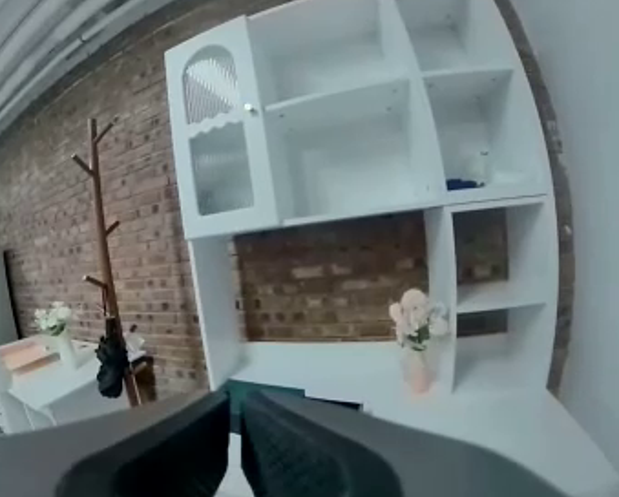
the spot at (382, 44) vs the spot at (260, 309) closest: The spot at (382, 44)
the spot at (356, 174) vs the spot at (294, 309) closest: The spot at (356, 174)
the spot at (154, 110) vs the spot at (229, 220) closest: The spot at (229, 220)
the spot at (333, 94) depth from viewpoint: 67.9 centimetres
